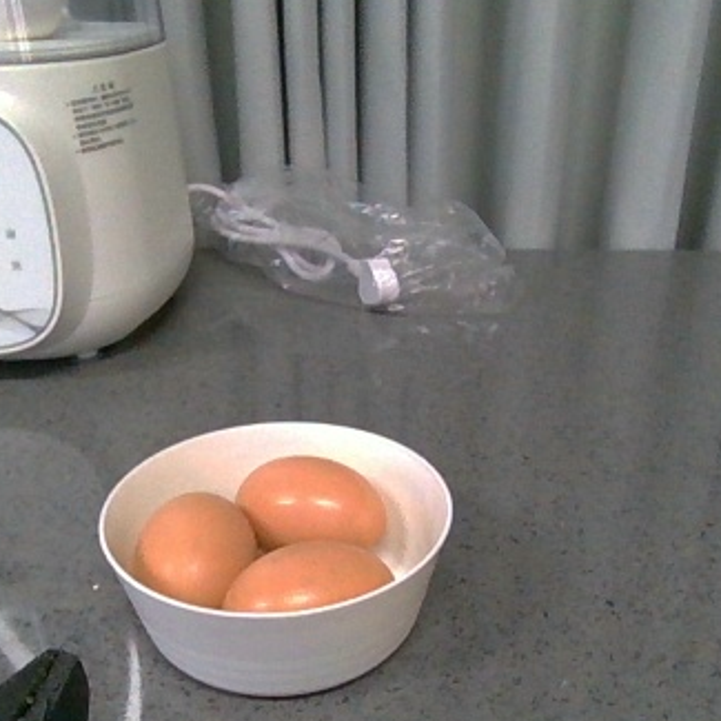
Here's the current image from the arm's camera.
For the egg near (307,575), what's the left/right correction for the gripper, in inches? 0.9 inches left
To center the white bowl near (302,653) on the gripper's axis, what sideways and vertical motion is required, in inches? 1.0 inches left, then 4.2 inches down
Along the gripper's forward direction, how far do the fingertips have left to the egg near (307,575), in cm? 14.4 centimetres
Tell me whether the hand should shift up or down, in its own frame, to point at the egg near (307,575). down
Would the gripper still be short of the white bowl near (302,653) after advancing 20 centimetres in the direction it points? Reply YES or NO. NO
